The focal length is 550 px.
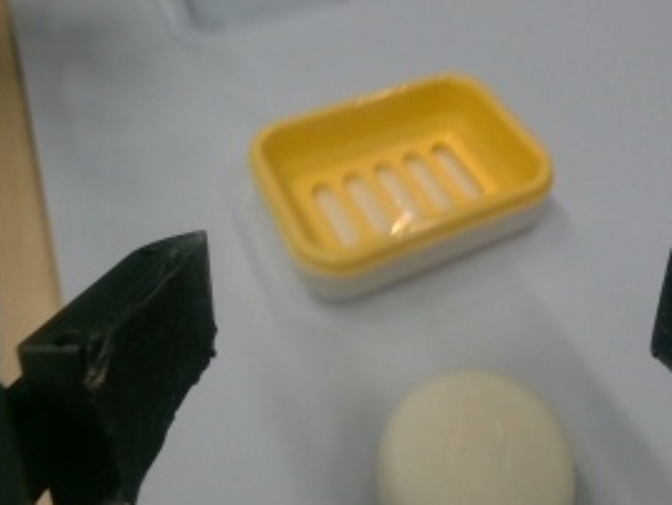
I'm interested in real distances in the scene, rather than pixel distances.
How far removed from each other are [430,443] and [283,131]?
0.16m

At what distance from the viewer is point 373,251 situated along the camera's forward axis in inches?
8.77

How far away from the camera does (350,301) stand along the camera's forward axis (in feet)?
0.82

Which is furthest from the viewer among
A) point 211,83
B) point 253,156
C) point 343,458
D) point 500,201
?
point 211,83

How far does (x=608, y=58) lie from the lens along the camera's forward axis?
1.162 feet

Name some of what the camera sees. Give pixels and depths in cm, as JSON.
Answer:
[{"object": "soap", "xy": [475, 456], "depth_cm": 17.3}, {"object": "dish", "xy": [400, 173], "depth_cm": 28.2}]

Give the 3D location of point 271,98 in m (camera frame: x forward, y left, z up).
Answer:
(0.333, 0.039, 0.094)

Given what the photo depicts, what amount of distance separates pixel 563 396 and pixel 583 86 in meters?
0.21

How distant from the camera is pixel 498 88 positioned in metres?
0.34

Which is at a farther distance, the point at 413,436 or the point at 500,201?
the point at 500,201

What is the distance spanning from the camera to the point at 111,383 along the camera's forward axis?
0.06 m

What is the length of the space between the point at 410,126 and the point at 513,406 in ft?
0.54

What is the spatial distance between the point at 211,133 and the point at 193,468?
0.18 metres

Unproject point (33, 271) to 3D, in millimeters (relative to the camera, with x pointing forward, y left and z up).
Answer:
(264, 140, -9)

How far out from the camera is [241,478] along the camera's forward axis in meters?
0.21

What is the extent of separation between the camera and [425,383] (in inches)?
7.55

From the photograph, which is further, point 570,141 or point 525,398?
point 570,141

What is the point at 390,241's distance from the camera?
224mm
